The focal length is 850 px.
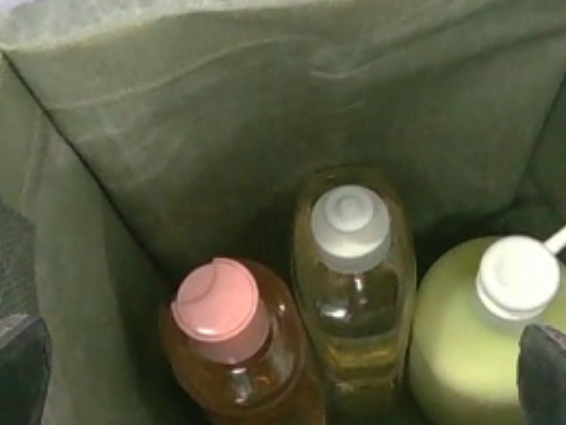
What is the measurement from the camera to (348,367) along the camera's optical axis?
361mm

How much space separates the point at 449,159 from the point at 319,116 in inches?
3.52

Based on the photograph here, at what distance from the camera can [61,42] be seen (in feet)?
0.744

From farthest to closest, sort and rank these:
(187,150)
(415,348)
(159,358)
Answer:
1. (415,348)
2. (159,358)
3. (187,150)

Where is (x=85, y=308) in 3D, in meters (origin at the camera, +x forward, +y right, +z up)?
(0.272, -0.063, -0.031)

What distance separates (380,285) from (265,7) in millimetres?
146

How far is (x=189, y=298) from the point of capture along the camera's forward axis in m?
0.293

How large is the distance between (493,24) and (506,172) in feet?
0.411

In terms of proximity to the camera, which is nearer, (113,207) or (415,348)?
(113,207)

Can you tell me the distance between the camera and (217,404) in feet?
1.040

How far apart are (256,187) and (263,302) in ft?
0.210

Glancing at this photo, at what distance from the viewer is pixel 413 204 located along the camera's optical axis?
0.411 metres

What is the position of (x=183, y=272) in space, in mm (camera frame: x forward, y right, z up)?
(379, -44, -27)

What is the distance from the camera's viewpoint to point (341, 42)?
0.825ft

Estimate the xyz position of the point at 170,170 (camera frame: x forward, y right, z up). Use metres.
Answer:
(0.303, -0.040, 0.015)

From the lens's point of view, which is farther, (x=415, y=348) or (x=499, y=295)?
(x=415, y=348)

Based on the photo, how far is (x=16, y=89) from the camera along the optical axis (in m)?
0.233

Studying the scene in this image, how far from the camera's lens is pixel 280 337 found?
320 mm

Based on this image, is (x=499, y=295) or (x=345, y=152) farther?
(x=345, y=152)

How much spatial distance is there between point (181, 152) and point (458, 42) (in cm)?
10.2

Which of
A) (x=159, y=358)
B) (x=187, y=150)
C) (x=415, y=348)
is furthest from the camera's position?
(x=415, y=348)

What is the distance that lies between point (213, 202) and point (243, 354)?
0.070 meters

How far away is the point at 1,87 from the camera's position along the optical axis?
0.224 m
